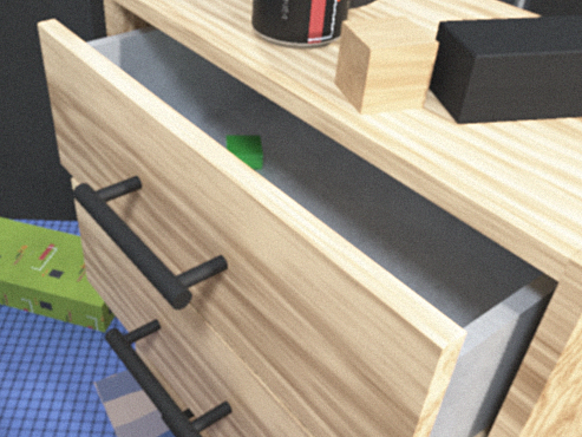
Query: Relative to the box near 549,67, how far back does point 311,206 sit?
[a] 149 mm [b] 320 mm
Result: [a]
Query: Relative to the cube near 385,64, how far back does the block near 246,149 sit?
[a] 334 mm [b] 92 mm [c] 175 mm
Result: [c]
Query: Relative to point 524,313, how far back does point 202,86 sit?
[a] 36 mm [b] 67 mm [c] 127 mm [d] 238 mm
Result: [d]
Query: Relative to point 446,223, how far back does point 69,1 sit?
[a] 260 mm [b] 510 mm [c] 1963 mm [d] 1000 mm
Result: [d]
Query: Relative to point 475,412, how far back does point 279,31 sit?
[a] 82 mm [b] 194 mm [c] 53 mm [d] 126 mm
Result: [c]
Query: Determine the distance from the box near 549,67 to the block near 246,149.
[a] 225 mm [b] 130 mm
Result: [a]
